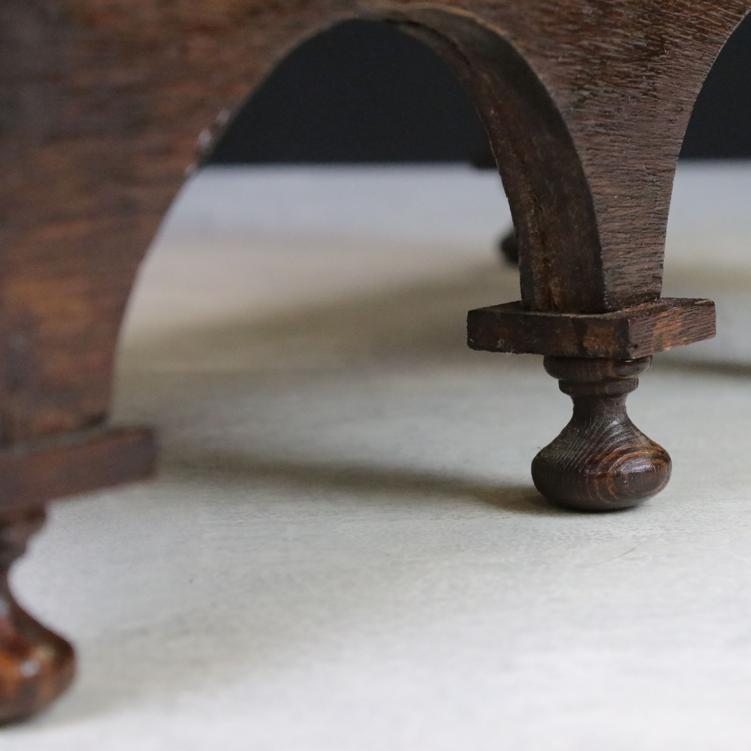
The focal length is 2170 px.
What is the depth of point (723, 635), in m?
0.319
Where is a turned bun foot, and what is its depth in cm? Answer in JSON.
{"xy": [600, 440], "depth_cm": 37.4}
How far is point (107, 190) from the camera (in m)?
0.296
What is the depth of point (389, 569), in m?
0.346
